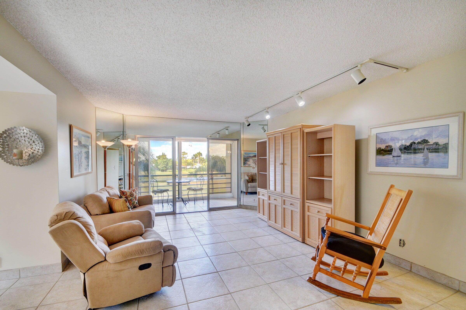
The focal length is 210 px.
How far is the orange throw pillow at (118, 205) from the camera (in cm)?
342.0
